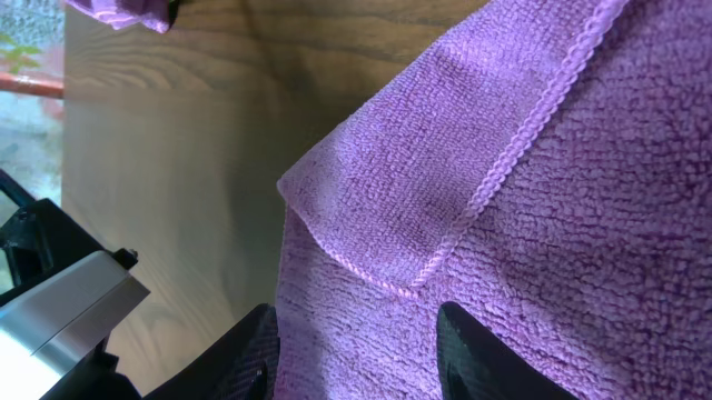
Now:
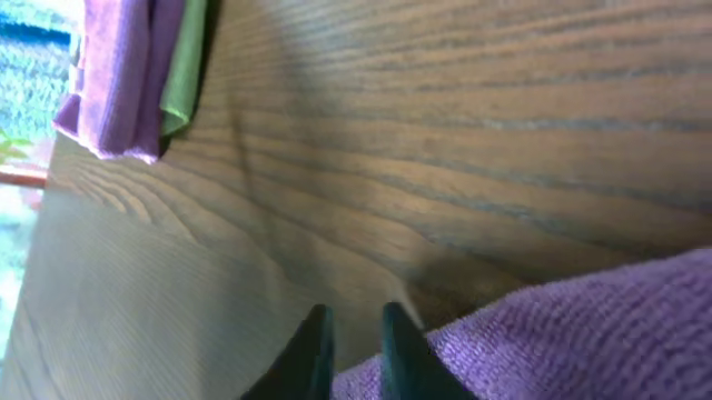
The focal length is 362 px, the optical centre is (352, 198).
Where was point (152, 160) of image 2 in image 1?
[164, 29]
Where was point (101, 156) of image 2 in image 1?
[116, 21]
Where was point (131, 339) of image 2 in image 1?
[168, 187]
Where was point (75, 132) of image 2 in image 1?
[87, 6]
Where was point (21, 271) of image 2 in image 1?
[58, 177]
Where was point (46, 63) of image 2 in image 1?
out of view
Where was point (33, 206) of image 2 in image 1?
[56, 115]
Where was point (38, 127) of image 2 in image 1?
[43, 34]
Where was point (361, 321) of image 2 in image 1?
[345, 104]
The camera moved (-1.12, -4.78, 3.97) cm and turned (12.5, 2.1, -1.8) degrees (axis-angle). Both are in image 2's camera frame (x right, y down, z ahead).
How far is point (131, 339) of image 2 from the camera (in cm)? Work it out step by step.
In image 1: (168, 187)
Lens distortion: small
Without the rotation = (168, 187) rotated by (-12.5, -2.1, 1.8) degrees = (147, 261)
Disparity in y = 261 − 339 = -78 px
Pixels from centre = 261 − 198 = 63 px
Depth = (focal length × move down − pixels from centre × move ahead) ÷ disparity = (362 × (-4.78) − 63 × 3.97) ÷ (-78) = (-1730.36 − 250.11) ÷ (-78) = -1980.47 ÷ (-78) = 25.4 cm
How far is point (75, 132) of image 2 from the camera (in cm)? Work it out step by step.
In image 1: (87, 6)
Lens distortion: small
Without the rotation = (87, 6) rotated by (-12.5, -2.1, 1.8) degrees = (95, 87)
Disparity in y = 87 − 132 = -45 px
Pixels from centre = 87 − 198 = -111 px
Depth = (focal length × move down − pixels from centre × move ahead) ÷ disparity = (362 × (-4.78) − (-111) × 3.97) ÷ (-45) = (-1730.36 − (-440.67)) ÷ (-45) = -1289.69 ÷ (-45) = 28.7 cm
